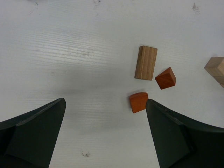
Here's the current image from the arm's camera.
> Does a 8 cm opening suffice to grasp the orange-red block at <138, 102> across its width? Yes or no?
Yes.
> Tell me the distance from the camera to the orange-red block at <138, 102>. (in cm) Just the number.
24.7
> Can the hand, opened 6 cm, get around the red-brown wedge at <165, 77>? Yes or no?
Yes.
